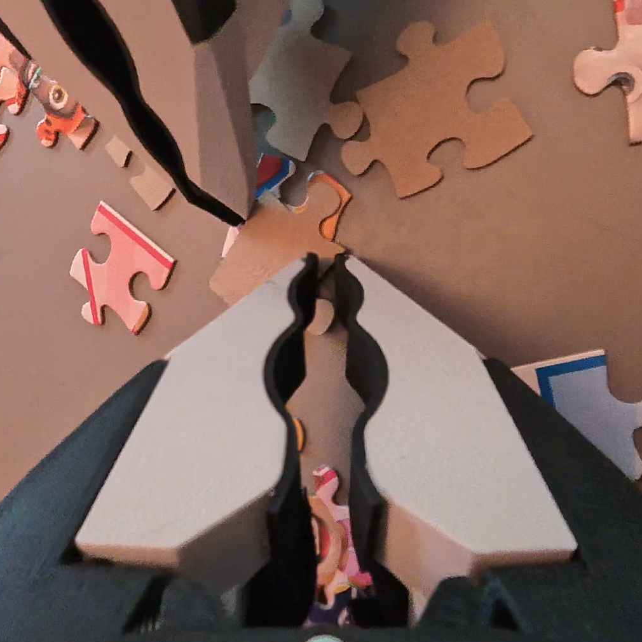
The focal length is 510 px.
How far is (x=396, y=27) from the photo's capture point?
0.143 m

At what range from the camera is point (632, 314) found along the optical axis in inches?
4.85

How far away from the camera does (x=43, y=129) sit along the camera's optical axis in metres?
0.202

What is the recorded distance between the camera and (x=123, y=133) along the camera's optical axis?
0.137m

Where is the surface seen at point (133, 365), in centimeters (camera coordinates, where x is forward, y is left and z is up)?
(19.2, 7.0, -1.6)

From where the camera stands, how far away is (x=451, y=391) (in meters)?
0.087

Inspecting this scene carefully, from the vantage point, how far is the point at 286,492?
0.234 feet

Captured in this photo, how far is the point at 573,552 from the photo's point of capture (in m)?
0.063

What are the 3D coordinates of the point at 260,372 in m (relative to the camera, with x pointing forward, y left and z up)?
(0.092, 0.011, -0.009)

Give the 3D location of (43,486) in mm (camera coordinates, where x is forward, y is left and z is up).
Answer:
(73, 39, -23)

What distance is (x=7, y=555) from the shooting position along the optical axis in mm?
64

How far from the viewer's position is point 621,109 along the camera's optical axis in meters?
0.122
